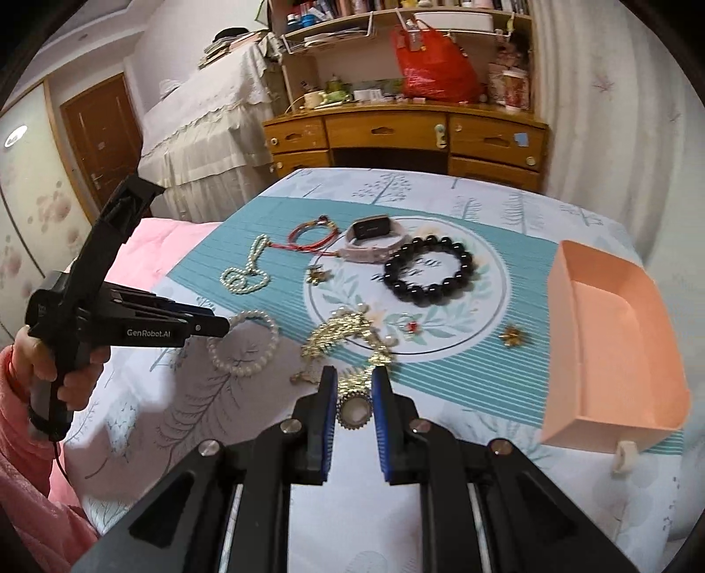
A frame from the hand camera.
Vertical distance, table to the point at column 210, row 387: 0.00 metres
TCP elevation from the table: 0.05 metres
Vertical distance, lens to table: 0.17 metres
